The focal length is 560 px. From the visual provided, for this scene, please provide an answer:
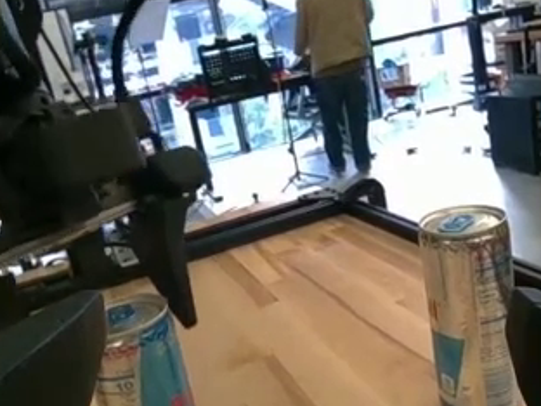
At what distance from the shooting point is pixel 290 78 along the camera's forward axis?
3910 mm

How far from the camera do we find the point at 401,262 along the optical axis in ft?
2.08

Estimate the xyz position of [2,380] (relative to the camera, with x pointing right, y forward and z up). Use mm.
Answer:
(-35, 71, -23)

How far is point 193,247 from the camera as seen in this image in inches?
30.60

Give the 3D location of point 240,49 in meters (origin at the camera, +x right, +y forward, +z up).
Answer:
(-0.202, 3.767, 1.008)

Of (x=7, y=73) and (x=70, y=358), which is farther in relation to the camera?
(x=7, y=73)

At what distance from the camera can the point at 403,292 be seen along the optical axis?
0.56m

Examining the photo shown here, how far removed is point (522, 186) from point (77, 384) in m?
3.53

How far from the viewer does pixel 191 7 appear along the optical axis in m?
4.30

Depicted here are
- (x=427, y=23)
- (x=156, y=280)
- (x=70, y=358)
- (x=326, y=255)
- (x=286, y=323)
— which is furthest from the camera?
(x=427, y=23)

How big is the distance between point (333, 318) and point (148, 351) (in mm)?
283

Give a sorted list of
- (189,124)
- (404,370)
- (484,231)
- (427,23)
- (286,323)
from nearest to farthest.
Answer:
1. (484,231)
2. (404,370)
3. (286,323)
4. (189,124)
5. (427,23)

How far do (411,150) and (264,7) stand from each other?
1.57 metres

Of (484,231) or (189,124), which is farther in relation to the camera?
(189,124)

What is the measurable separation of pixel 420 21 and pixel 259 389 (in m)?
4.59

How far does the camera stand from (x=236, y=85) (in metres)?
3.80

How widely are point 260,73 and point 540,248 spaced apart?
2126mm

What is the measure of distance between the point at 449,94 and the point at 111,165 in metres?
4.78

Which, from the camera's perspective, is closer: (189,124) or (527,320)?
(527,320)

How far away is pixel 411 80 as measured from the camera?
463.3 centimetres

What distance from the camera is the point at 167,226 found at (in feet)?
1.10

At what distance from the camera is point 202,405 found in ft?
1.46

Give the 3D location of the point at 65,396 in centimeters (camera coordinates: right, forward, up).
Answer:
(-3.3, 8.8, -3.1)
